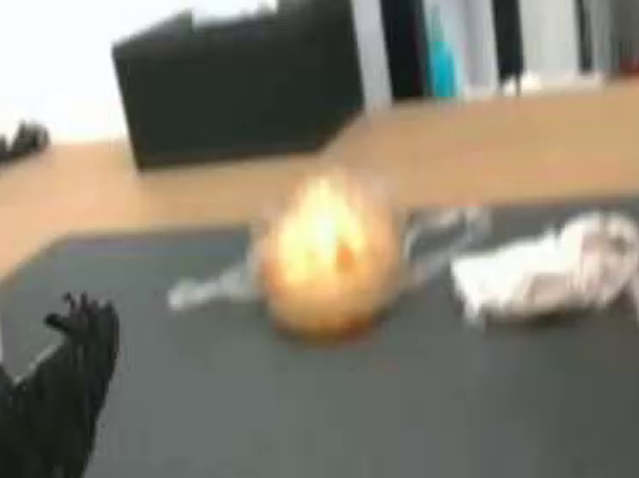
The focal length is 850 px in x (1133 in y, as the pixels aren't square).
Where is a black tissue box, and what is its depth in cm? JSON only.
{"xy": [246, 87], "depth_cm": 76.0}
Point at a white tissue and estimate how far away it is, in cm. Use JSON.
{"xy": [581, 264], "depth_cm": 42.1}
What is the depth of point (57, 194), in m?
0.826
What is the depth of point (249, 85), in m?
0.759
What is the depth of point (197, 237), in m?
0.637
